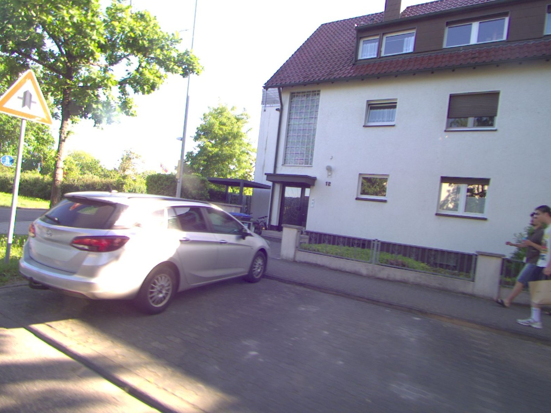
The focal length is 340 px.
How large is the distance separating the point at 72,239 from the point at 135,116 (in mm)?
5690

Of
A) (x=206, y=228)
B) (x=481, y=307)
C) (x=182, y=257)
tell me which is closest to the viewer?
(x=182, y=257)

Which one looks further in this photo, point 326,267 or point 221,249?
point 326,267

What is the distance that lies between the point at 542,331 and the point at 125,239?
611 centimetres

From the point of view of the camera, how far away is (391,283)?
25.5 ft

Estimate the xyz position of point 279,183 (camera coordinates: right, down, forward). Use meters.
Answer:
(0.14, -0.97, 15.16)

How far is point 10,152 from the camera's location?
20.4m

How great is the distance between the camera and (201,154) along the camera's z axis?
3351 centimetres

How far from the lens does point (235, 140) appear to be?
33.6 metres

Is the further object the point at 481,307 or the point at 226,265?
the point at 481,307

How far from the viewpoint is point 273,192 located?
15161mm

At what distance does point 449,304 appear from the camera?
6364 millimetres

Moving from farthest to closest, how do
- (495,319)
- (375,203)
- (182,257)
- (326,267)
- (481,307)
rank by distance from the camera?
(375,203) → (326,267) → (481,307) → (495,319) → (182,257)

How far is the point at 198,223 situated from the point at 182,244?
56cm

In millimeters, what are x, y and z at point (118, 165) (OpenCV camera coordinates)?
(-11891, -2970, 25244)

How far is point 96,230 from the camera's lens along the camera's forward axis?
3670mm

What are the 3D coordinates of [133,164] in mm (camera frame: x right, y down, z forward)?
(-10592, -3014, 24905)

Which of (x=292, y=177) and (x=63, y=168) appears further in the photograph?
(x=292, y=177)

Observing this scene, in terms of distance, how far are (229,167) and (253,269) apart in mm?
28355

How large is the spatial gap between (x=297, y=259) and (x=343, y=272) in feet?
4.28

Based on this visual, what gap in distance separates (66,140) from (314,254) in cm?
745

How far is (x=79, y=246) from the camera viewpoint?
3.65 metres

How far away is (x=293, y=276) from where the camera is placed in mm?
7245
